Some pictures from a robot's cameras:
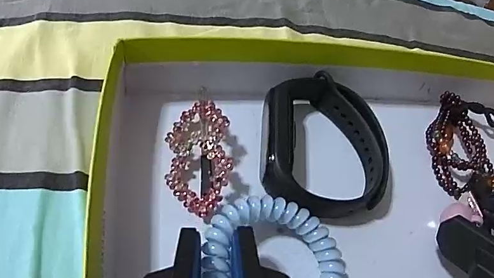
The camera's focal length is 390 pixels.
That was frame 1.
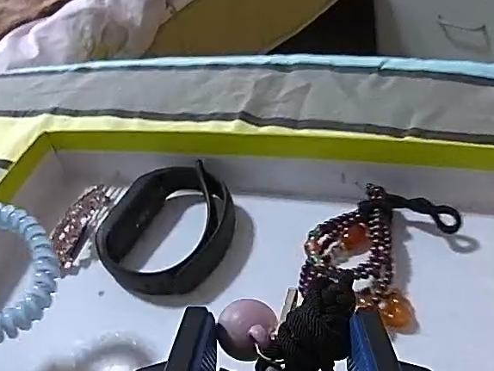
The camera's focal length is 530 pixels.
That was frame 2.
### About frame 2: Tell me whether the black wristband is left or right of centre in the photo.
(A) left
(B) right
(A)

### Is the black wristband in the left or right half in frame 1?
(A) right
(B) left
(A)

